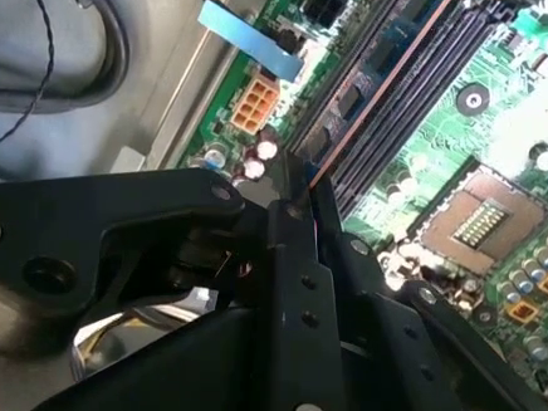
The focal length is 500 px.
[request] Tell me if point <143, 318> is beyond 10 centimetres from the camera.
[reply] Yep
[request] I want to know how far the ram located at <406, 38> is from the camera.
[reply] Approximately 15.6 centimetres
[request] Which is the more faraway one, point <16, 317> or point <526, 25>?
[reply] Point <526, 25>
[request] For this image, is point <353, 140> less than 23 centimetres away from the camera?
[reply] Yep
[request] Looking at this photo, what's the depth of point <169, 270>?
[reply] Approximately 10.7 centimetres
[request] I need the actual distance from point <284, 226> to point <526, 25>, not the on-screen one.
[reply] Approximately 11.5 centimetres
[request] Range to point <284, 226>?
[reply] Approximately 11.8 centimetres
